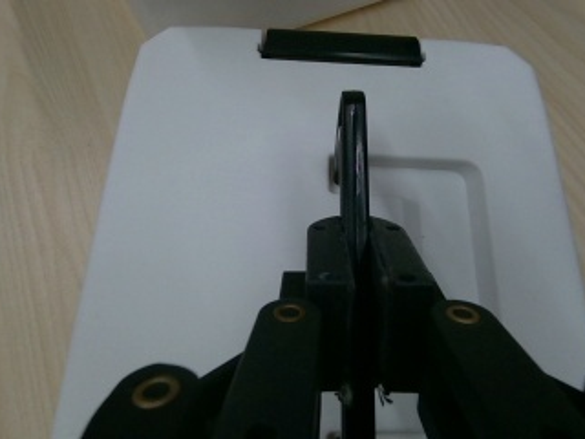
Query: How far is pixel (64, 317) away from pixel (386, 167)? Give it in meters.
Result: About 0.154 meters
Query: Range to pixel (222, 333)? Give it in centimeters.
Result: About 12.0 centimeters
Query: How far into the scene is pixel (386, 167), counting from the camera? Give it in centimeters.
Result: About 16.4 centimeters
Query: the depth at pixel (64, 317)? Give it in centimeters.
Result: About 17.8 centimeters
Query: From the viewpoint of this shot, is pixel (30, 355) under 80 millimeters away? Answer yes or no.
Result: No
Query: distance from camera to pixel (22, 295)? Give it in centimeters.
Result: About 18.2 centimeters
